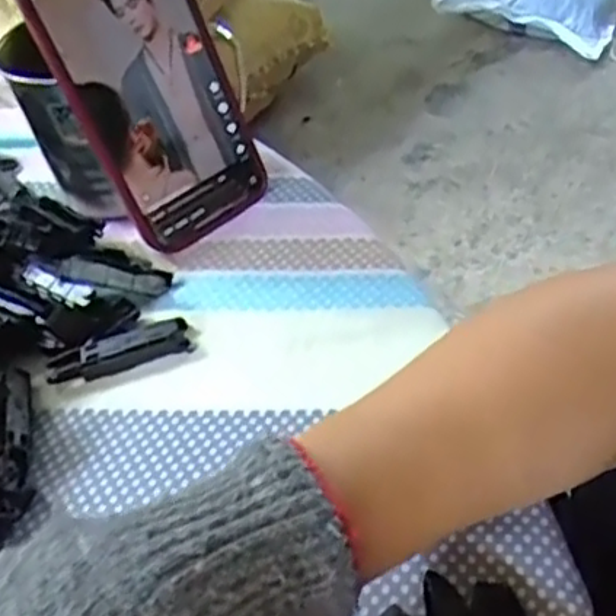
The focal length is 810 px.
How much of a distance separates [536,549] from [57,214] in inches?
11.80

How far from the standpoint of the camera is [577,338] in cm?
27.6

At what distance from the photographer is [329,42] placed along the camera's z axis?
2.013m

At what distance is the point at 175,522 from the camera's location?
209mm

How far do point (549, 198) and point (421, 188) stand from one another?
11.08 inches

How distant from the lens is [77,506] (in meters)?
0.338

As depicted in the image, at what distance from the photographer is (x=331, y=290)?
0.396m

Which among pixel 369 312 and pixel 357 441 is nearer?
pixel 357 441

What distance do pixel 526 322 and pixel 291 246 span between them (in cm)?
17.1

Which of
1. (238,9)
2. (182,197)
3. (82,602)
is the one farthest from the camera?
(238,9)

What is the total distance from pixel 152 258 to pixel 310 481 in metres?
0.241

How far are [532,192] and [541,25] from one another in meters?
0.639

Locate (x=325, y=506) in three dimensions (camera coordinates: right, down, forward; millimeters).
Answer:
(5, 52, 217)

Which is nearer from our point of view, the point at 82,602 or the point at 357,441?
the point at 82,602

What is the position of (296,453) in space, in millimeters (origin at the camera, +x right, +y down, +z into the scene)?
(-3, 40, 226)

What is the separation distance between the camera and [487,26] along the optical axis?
2.073m

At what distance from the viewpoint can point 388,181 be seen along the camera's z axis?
1.787 meters

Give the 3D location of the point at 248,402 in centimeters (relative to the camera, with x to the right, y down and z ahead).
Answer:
(-2.5, 4.1, 35.7)

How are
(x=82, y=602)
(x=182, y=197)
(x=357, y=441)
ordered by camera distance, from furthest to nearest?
1. (x=182, y=197)
2. (x=357, y=441)
3. (x=82, y=602)

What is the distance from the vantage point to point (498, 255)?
156.1 centimetres

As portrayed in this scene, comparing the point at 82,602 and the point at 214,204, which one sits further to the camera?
the point at 214,204

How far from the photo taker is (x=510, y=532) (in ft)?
0.953

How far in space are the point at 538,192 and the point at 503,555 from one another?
1.432 m
